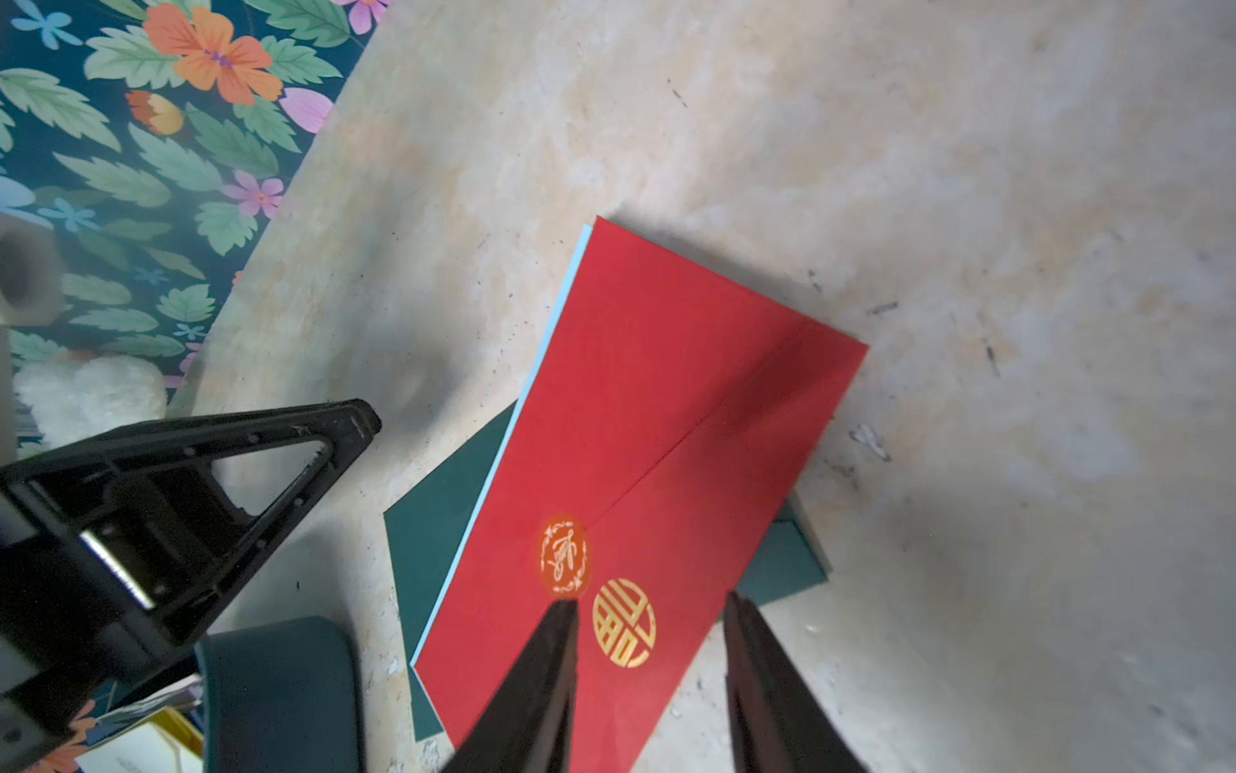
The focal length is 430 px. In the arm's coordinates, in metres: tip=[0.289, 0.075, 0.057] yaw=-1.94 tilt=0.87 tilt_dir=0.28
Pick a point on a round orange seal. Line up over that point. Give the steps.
Round orange seal: at (564, 538)
Where the gripper would land: (722, 582)
Error right in the image: about -0.063 m
Error up in the image: about 0.007 m
Image right, in the arm's axes = (cos(yaw), sin(yaw)) = (cos(-1.94), sin(-1.94)) = (-0.361, -0.933)
Image up, in the arm's axes = (-sin(yaw), cos(yaw)) = (0.933, -0.361)
Move = error right * image right + error up * image up = -0.063 * (-0.361, -0.933) + 0.007 * (0.933, -0.361) = (0.029, 0.056) m
Goal = tip + move = (0.289, 0.075) + (0.029, 0.056) = (0.318, 0.131) m
Distance to move = sqrt(0.029^2 + 0.056^2) = 0.063 m
Already lined up (within 0.02 m)? 0.063 >= 0.02, so no
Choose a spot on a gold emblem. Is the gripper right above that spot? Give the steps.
Gold emblem: at (620, 605)
Where the gripper would land: (722, 582)
Error right in the image: about -0.037 m
Error up in the image: about -0.011 m
Image right, in the arm's axes = (cos(yaw), sin(yaw)) = (cos(-1.94), sin(-1.94)) = (-0.361, -0.933)
Image up, in the arm's axes = (-sin(yaw), cos(yaw)) = (0.933, -0.361)
Move = error right * image right + error up * image up = -0.037 * (-0.361, -0.933) + (-0.011) * (0.933, -0.361) = (0.003, 0.038) m
Goal = tip + move = (0.289, 0.075) + (0.003, 0.038) = (0.292, 0.113) m
Distance to move = sqrt(0.003^2 + 0.038^2) = 0.038 m
Lined up (within 0.02 m)? 0.038 >= 0.02, so no
